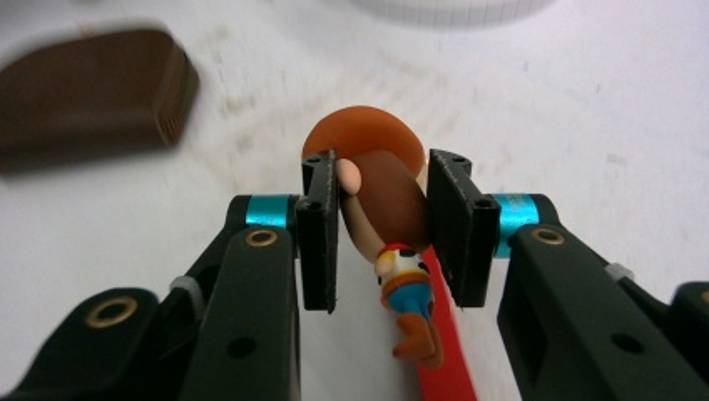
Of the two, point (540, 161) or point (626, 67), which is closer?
point (540, 161)

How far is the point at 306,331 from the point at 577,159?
0.460ft

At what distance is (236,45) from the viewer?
238 mm

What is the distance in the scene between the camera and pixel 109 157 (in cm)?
19.3

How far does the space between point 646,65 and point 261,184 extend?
21.1 centimetres

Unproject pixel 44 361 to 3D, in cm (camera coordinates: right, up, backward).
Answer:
(-4.1, -2.2, -4.8)

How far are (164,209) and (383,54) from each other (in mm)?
149

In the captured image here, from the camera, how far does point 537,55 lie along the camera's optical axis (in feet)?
0.67

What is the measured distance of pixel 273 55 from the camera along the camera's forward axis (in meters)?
0.23

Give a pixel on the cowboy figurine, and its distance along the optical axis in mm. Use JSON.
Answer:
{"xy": [388, 226], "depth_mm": 101}

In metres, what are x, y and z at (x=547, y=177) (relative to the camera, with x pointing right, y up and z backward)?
(0.086, 0.010, -0.161)

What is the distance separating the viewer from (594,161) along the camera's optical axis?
0.16 metres

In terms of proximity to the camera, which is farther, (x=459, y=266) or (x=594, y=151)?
(x=594, y=151)

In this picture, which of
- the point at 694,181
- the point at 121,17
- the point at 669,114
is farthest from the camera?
the point at 121,17

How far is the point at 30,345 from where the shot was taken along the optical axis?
14.2 cm

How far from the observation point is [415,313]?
0.08 meters

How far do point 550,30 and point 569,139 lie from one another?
8.7 centimetres

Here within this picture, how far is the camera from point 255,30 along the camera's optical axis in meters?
0.24
